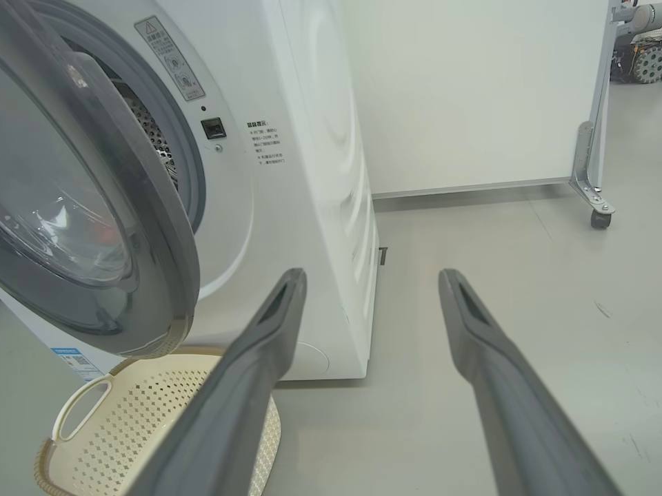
distance the caster at pixel (x=600, y=218) to the spot at (x=99, y=80) - 1046mm
measured depth of the caster at pixel (x=600, y=218) - 836mm
extra depth of the metal leg at pixel (x=582, y=174) over the spot at (x=99, y=80) - 699mm
Euclidean distance the metal leg at pixel (x=582, y=174) to the white partition at pixel (x=469, y=89) - 424mm
